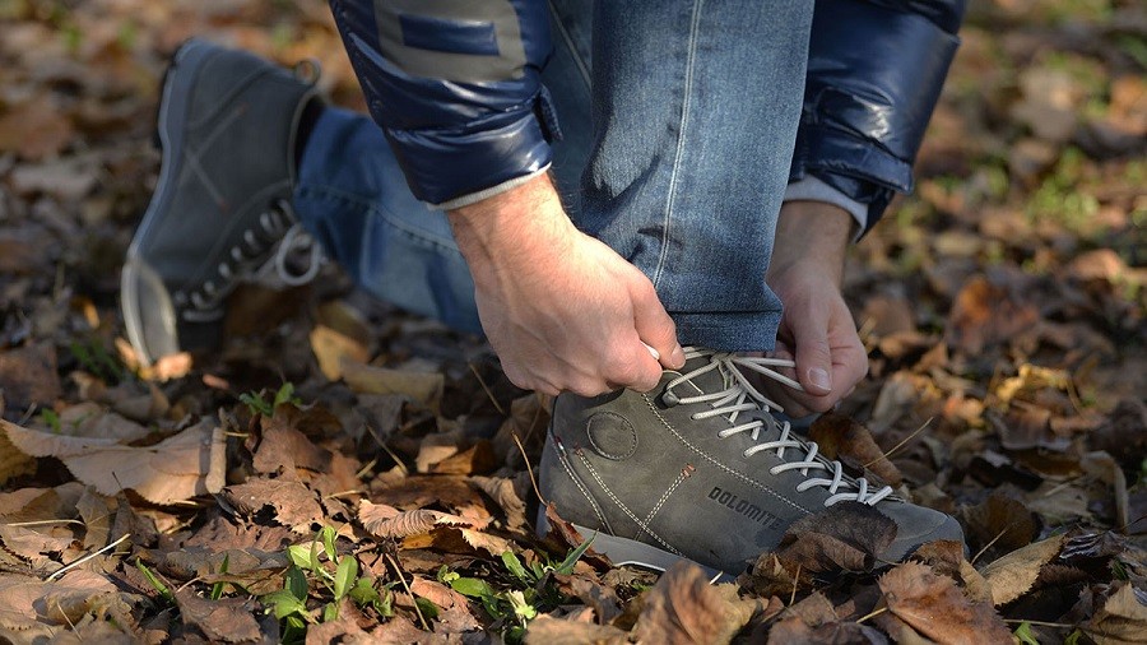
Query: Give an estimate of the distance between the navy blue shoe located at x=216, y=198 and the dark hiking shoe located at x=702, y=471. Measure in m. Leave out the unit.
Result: 0.56
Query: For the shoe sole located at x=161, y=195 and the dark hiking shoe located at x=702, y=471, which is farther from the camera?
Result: shoe sole
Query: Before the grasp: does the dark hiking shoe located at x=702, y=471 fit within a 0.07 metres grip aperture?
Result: no
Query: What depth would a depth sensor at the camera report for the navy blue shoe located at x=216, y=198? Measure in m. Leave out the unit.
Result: 1.37
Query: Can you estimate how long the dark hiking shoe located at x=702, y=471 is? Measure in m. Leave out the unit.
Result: 0.26
